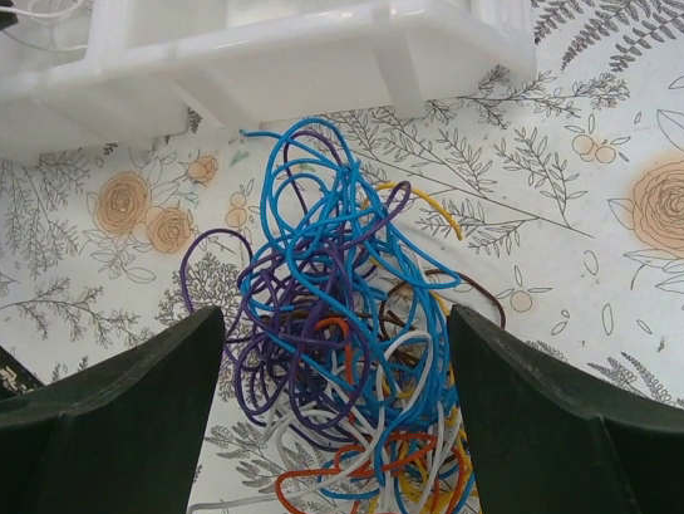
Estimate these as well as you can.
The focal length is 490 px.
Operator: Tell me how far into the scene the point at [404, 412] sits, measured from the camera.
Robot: It's 7.1 inches away.
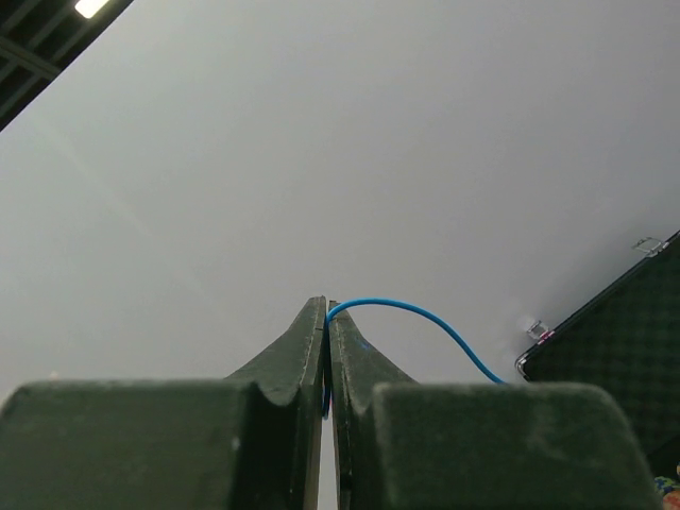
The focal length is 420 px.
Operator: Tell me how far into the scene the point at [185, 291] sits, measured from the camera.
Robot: It's 23.7 inches away.
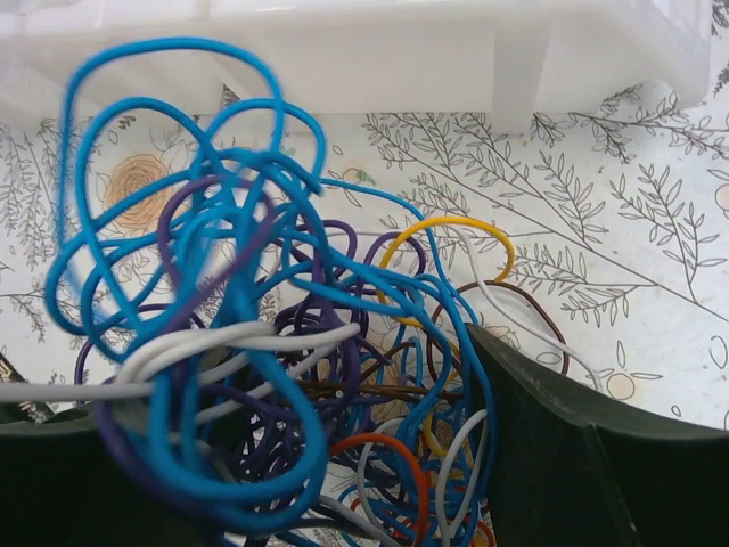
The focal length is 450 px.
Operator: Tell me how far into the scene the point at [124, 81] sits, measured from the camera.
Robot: It's 6.9 inches away.
